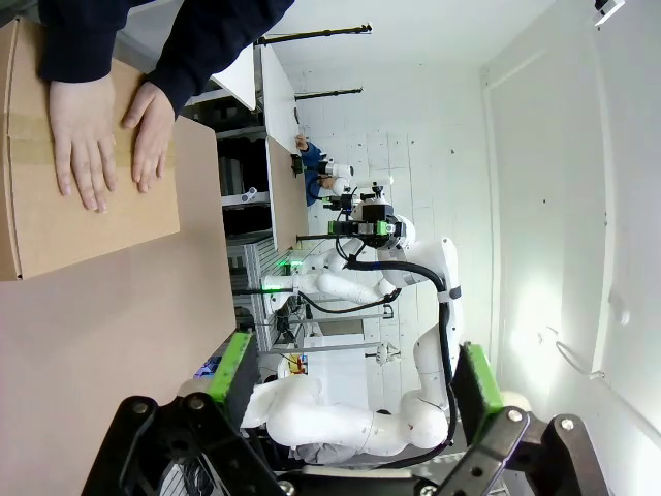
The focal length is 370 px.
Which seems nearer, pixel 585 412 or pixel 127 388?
pixel 127 388

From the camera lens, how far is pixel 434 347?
78.6 cm

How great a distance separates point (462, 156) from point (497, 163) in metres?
0.337

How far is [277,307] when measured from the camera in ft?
6.303

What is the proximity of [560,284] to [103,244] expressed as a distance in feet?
8.829

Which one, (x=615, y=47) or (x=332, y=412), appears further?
(x=615, y=47)

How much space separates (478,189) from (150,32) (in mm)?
2939

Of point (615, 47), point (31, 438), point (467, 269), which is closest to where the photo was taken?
point (31, 438)

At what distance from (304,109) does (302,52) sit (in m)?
0.620

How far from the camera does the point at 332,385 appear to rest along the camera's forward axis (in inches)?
81.29

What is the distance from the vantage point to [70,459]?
1.187 ft

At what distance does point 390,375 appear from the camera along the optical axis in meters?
3.363

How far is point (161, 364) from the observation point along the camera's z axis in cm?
66.0

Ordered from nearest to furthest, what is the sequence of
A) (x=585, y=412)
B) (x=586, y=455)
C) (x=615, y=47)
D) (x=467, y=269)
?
1. (x=586, y=455)
2. (x=615, y=47)
3. (x=585, y=412)
4. (x=467, y=269)

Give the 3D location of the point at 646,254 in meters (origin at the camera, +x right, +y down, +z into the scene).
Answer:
(1.622, 0.007, 1.442)

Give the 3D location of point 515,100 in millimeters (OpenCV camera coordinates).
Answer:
(1501, -1239, 2617)

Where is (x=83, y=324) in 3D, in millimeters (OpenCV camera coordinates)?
(-360, 104, 454)

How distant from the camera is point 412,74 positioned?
121.79 inches

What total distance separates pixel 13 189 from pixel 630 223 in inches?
90.66

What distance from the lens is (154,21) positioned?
1.571 meters

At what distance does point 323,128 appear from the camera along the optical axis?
3.225m

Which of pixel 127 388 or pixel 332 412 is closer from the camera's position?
pixel 127 388

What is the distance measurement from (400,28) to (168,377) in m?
2.586
